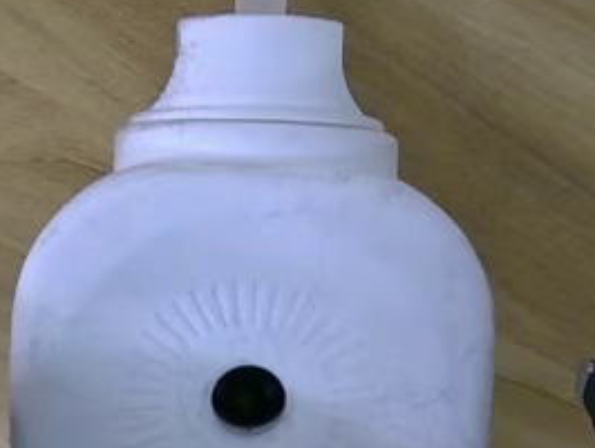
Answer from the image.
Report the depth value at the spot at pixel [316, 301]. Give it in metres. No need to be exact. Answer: Somewhere near 0.09 metres.
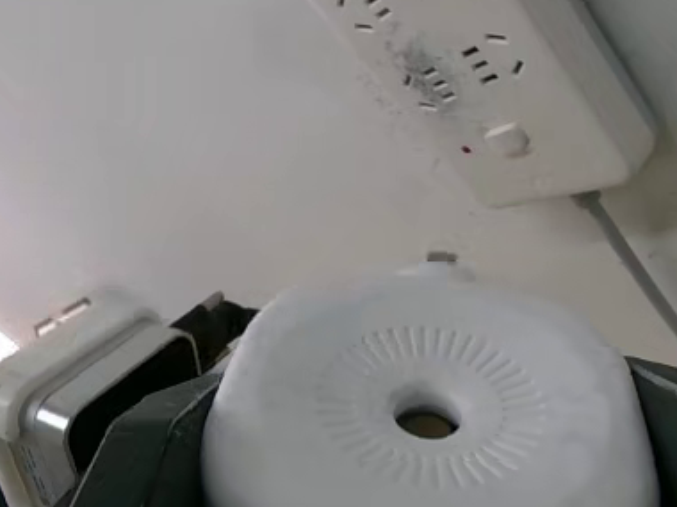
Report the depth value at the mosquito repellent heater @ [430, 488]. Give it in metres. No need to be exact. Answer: Somewhere near 0.07 metres.
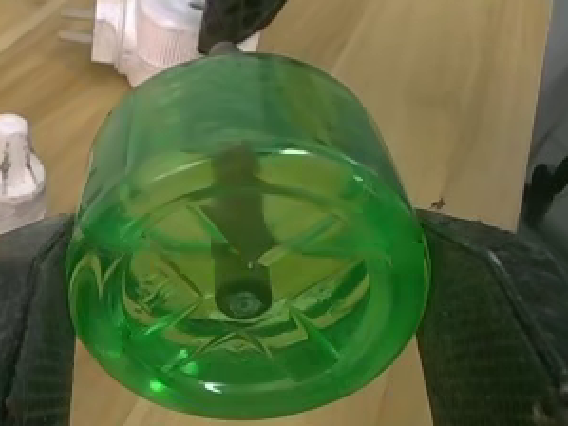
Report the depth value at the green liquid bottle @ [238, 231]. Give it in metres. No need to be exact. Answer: Somewhere near 0.09 metres.
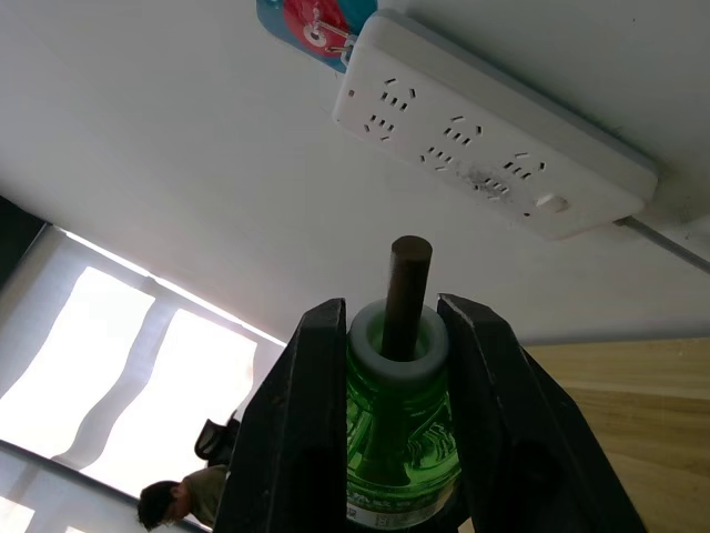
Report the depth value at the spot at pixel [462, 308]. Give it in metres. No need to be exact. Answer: Somewhere near 0.09 metres.
